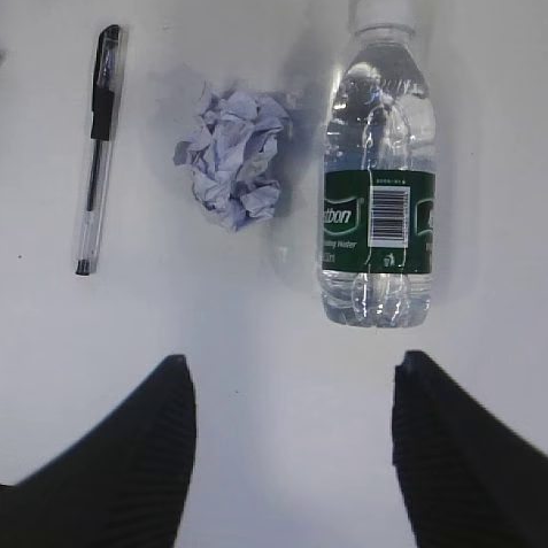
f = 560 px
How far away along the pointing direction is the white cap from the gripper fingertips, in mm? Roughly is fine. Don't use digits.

Two hundred twenty-three millimetres.

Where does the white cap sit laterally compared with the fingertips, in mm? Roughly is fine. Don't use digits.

Fifty-one millimetres right.

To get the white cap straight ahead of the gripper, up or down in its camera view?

Up.

